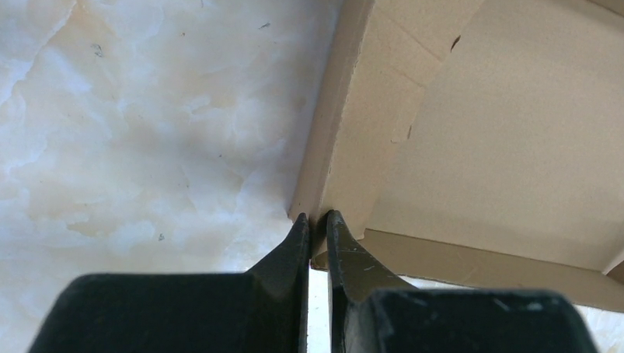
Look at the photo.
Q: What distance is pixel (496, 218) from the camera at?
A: 23.1 cm
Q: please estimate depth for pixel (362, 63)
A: 14.6 cm
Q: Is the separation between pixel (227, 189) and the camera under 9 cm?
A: no
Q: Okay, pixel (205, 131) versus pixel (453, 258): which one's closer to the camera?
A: pixel (205, 131)
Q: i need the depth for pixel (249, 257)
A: 20.3 cm
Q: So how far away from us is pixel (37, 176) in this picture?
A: 17.3 cm
